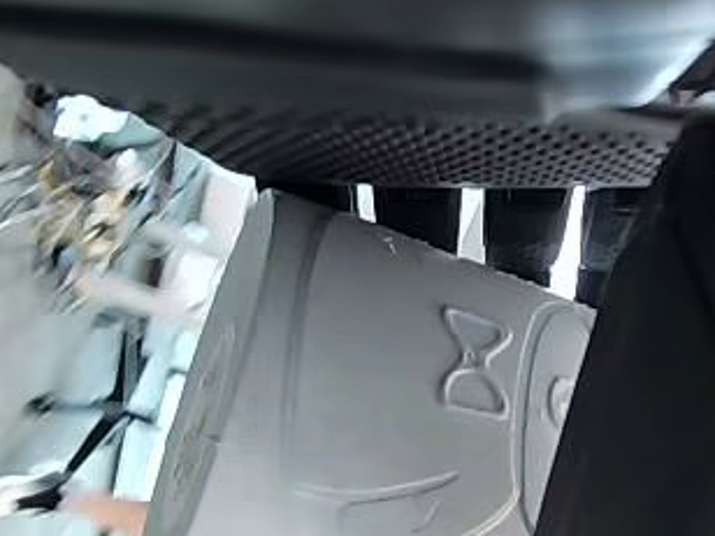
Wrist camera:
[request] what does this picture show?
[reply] it's a close-up of a grey object with raised line designs, sitting among dark parts with a blurry, bright background off to the left.
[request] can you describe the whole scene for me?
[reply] a grey object with raised outlines, one shaped like a bow tie, fills the middle of the view. above it is a dark panel covered in small holes, and there's a black shape along the right side. the left side is a bright, blurry background with mixed clutter.
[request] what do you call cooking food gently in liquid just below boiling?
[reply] simmering
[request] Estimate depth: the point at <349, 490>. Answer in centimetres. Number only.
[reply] 8.7
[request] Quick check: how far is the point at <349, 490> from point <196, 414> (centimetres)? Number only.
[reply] 2.6
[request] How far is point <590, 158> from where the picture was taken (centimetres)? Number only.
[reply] 7.5
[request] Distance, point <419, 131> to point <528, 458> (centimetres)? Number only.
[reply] 4.5
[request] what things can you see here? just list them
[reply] grey molded object with raised outlines, dark perforated panel, black parts, blurry clutter
